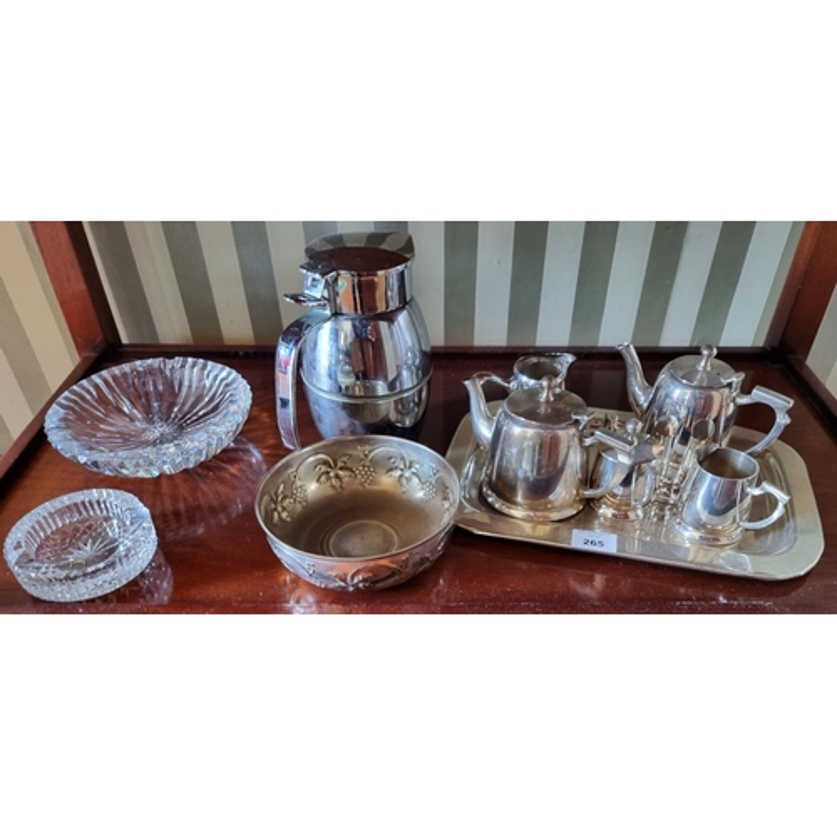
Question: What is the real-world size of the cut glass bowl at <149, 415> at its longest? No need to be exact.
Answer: approximately 236 millimeters

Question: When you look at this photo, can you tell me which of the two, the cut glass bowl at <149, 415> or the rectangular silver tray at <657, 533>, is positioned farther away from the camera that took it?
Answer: the cut glass bowl

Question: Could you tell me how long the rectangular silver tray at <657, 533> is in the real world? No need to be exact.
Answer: approximately 344 millimeters

